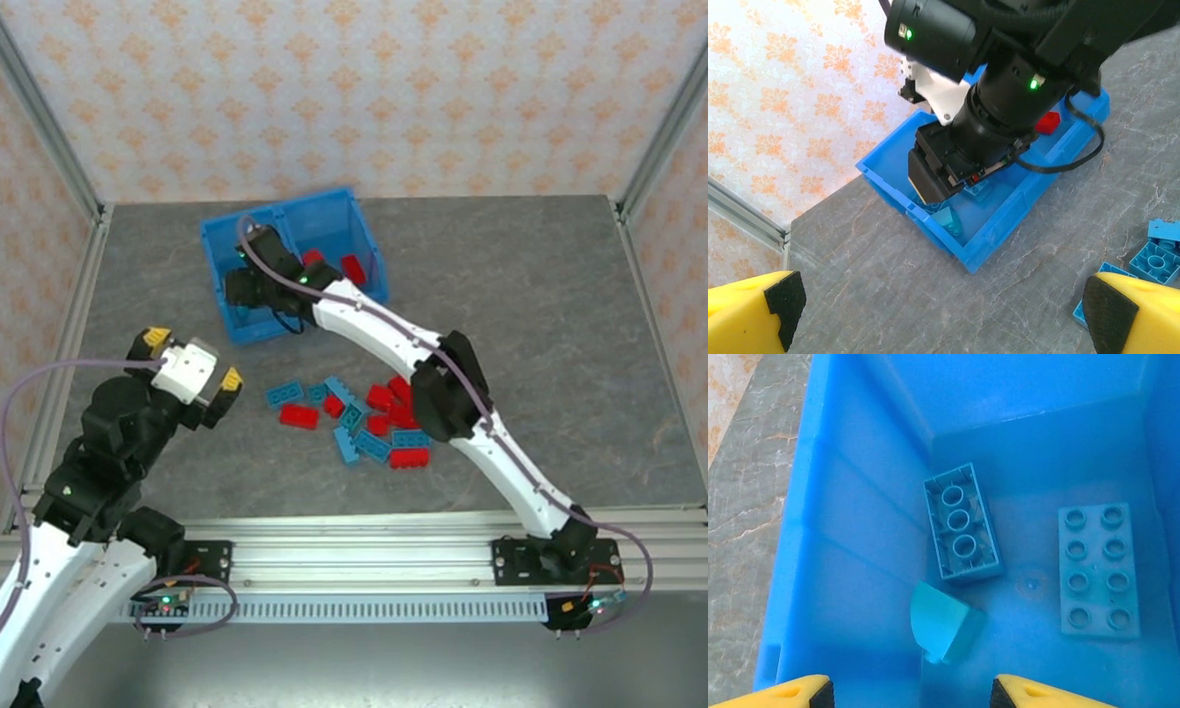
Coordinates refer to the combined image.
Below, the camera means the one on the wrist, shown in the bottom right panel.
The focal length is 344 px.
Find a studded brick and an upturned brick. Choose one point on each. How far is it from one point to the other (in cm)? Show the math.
Studded brick: pixel (1098, 572), depth ~ 15.7 cm
Upturned brick: pixel (961, 525), depth ~ 19.8 cm
Offset across the image ~ 6.3 cm
Depth offset = 19.8 - 15.7 = 4.1 cm
Total distance = sqrt(offset across the image**2 + depth offset**2) = sqrt(6.3**2 + 4.1**2) = 7.5 cm
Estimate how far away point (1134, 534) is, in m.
0.174
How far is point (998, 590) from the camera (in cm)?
19.5
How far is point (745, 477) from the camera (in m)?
0.327
